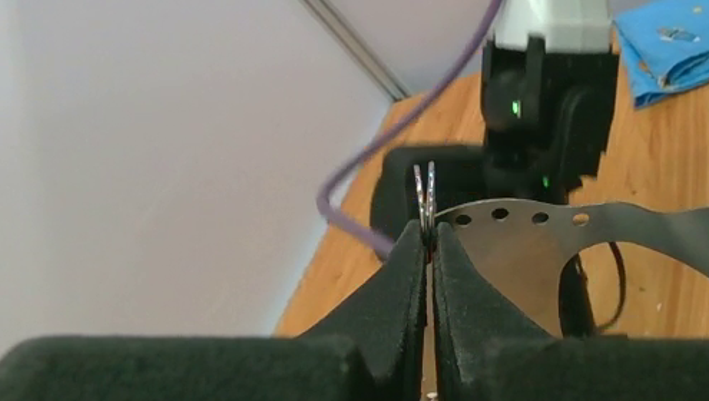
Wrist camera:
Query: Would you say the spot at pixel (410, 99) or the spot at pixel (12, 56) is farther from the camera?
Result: spot at pixel (410, 99)
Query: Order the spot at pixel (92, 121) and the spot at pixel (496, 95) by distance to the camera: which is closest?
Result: spot at pixel (496, 95)
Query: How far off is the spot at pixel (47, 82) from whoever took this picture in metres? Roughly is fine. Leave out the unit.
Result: 0.80
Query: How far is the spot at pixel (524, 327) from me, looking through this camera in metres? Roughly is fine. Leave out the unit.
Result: 0.08
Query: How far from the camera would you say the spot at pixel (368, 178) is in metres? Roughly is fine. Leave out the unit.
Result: 1.04
